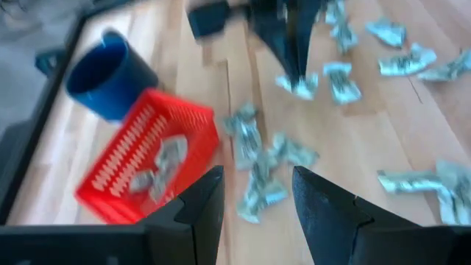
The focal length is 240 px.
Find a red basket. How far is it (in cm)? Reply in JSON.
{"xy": [164, 116], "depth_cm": 32.7}
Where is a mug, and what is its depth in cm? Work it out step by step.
Position in the image: (120, 87)
Edges: (84, 105), (136, 53)
Span in pixels = √((136 − 84)² + (105 − 53)²) = 74 px
Real span ≈ 9.5 cm
Distance from the camera = focal length × real span / span in pixels = 240 × 9.5 / 74 = 30.8 cm
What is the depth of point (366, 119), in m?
0.255
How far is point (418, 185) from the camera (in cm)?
20.1
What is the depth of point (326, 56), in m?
0.310
